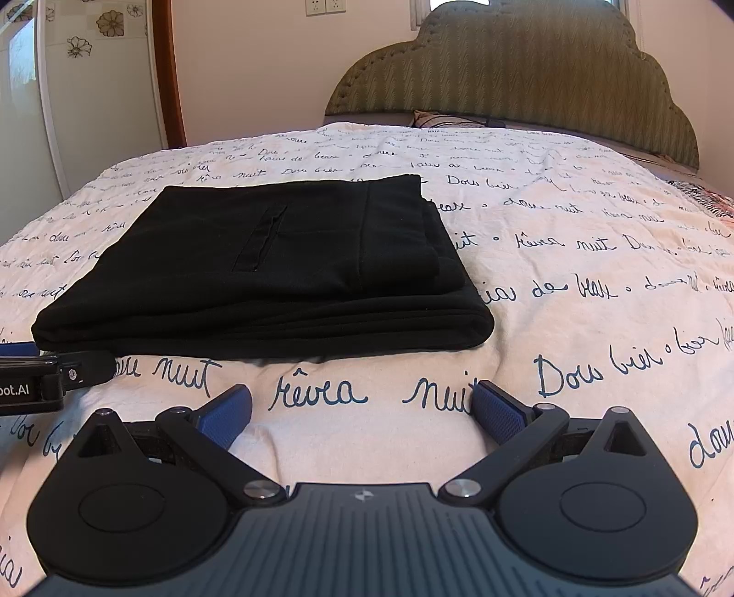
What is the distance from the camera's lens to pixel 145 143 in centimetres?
112.9

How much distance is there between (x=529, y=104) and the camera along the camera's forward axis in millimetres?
1208

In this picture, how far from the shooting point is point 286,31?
1.07 meters

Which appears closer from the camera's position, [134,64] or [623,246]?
[623,246]

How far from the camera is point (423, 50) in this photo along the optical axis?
1102 mm

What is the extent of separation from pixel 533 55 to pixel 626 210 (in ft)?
4.30

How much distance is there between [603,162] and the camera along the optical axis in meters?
0.50

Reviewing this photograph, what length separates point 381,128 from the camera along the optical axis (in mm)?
649

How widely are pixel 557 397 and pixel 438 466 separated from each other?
0.07 metres

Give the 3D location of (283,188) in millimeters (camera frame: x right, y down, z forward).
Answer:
(-69, -102, 270)

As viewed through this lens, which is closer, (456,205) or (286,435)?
(286,435)

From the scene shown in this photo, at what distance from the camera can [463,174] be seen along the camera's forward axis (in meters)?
0.37

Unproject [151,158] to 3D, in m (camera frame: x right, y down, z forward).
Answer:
(-0.492, -0.347, 0.616)

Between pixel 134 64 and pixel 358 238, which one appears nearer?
pixel 358 238

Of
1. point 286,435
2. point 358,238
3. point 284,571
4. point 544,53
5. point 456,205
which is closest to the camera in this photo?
point 284,571

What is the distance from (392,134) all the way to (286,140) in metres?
0.20

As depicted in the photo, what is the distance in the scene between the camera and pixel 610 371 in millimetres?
142

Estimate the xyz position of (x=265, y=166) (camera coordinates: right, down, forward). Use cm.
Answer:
(-14.1, -20.1, 43.6)

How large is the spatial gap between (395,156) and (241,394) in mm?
414

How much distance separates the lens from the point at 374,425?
0.437 feet

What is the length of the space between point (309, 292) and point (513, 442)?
119 mm

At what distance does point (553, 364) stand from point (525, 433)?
9.4 cm

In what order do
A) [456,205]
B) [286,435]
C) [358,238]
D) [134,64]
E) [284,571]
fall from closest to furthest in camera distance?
[284,571], [286,435], [358,238], [456,205], [134,64]
